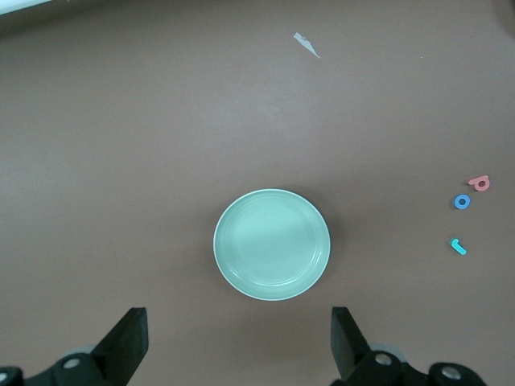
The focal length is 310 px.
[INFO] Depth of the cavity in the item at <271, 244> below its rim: 20 mm
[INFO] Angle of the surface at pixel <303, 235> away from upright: 86°
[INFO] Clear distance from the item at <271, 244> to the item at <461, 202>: 218 mm
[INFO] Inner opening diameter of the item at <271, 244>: 186 mm
